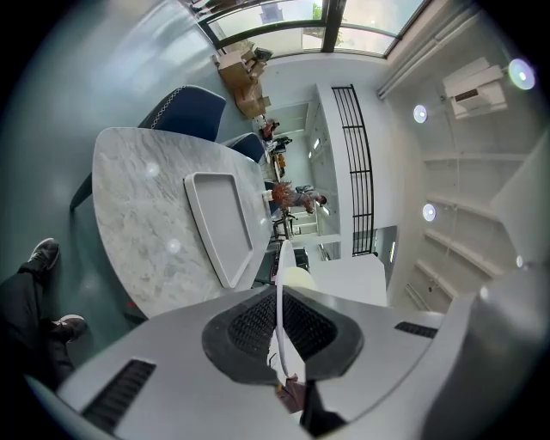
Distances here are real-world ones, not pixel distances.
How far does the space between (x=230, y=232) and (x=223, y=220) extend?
0.060 metres

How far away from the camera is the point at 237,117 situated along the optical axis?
8.515 ft

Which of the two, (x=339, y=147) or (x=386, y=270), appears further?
(x=386, y=270)

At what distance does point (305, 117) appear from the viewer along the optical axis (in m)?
4.989

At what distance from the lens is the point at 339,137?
3386mm

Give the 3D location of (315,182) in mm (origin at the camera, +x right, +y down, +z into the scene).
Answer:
(2114, -2184, 6731)

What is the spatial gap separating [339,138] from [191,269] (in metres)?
4.683

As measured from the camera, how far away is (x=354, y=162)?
3576mm

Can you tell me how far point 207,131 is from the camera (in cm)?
41.8

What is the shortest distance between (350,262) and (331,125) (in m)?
4.507

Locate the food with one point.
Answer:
(298, 278)

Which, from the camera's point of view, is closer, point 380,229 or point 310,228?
point 380,229

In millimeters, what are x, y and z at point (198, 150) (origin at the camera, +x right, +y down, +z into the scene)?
(-250, -232, 350)

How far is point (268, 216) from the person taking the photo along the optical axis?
1144mm

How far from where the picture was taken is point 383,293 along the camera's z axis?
2.589 metres

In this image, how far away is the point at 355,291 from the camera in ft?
9.574

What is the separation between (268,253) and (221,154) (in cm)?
323.6

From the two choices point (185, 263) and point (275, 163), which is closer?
point (185, 263)
